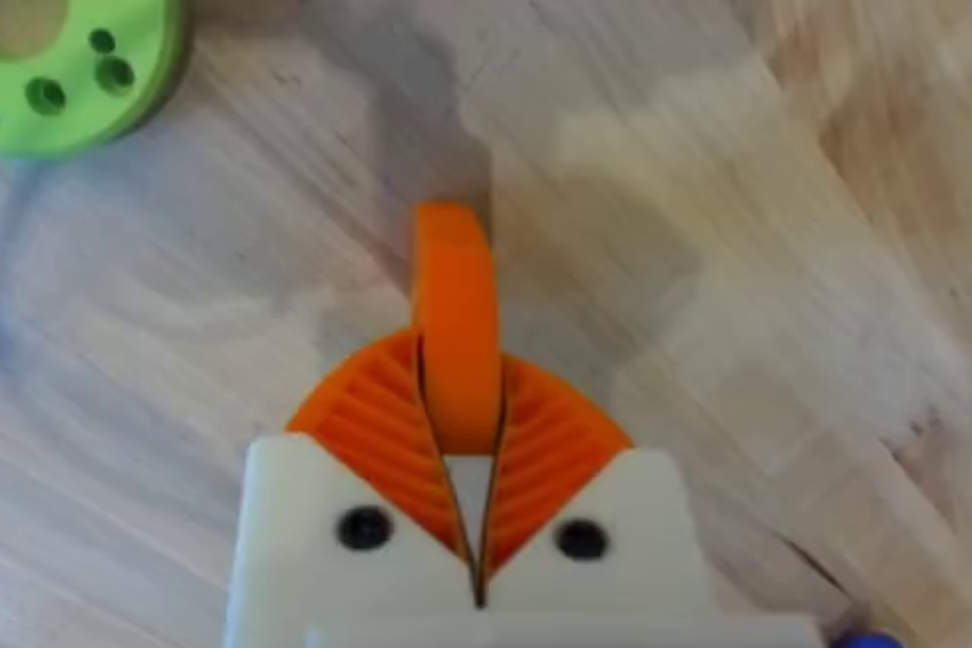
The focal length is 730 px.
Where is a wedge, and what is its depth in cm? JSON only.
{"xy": [456, 326], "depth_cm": 18.4}
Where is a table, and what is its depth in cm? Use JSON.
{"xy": [815, 237], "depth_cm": 27.4}
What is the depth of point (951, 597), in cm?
37.3
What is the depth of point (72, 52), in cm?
19.2
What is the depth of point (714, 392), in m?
0.296
